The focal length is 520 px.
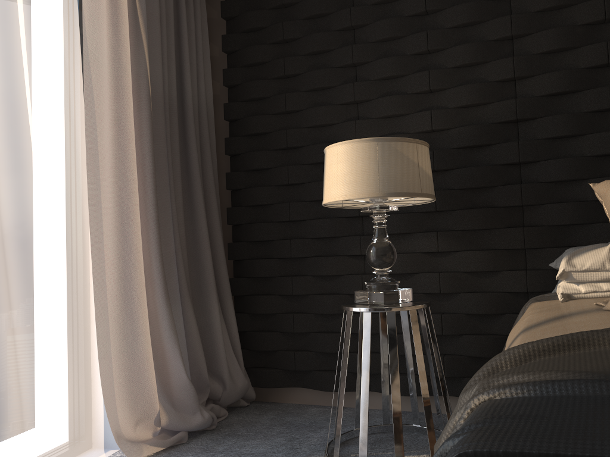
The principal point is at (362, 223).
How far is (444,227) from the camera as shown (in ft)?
8.42

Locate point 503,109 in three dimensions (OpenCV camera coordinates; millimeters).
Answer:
(661, -535, 2455)

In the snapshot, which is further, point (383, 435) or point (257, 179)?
point (257, 179)

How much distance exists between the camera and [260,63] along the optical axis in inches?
116

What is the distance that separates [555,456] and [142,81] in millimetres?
2312

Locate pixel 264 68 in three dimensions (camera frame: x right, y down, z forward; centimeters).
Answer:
(-55, -87, 294)

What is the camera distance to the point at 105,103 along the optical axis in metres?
2.17

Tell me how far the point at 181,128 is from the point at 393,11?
1.26 meters

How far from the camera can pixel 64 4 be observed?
2043 millimetres

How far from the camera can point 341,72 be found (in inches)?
109

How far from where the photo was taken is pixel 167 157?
99.9 inches

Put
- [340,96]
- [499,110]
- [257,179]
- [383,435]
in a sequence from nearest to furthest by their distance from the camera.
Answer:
[383,435] → [499,110] → [340,96] → [257,179]

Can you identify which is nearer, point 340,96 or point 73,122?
point 73,122

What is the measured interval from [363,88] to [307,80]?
1.07 feet

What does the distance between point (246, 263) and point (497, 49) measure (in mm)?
1714

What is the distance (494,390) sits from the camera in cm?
81

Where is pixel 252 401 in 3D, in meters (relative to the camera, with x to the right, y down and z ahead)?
(-0.62, 1.00, 2.93)

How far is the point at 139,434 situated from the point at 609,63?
2595 mm

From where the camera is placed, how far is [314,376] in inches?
108

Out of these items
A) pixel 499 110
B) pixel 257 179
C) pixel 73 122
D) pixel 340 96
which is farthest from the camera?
pixel 257 179

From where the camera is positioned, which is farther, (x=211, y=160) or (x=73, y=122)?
(x=211, y=160)

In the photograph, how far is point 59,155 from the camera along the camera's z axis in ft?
6.40

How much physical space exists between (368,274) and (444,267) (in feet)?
1.26
